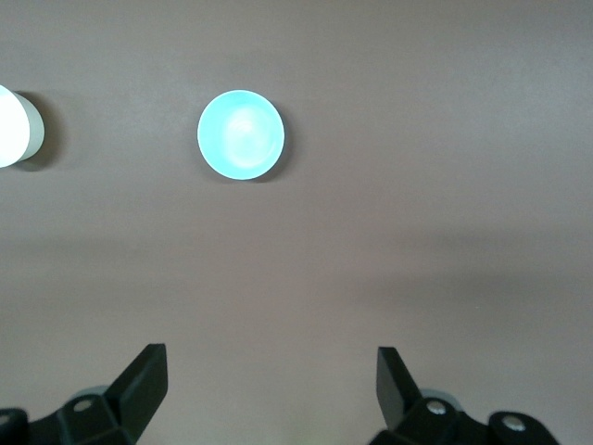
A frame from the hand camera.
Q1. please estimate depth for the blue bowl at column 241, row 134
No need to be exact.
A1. I'd estimate 52 cm.

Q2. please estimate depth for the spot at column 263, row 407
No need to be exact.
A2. I'd estimate 61 cm.

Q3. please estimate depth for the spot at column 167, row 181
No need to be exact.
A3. I'd estimate 54 cm.

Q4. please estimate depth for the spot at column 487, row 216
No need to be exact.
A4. I'd estimate 53 cm.

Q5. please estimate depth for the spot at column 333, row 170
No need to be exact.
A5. I'd estimate 53 cm.

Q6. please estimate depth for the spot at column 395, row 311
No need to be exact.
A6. I'd estimate 57 cm.

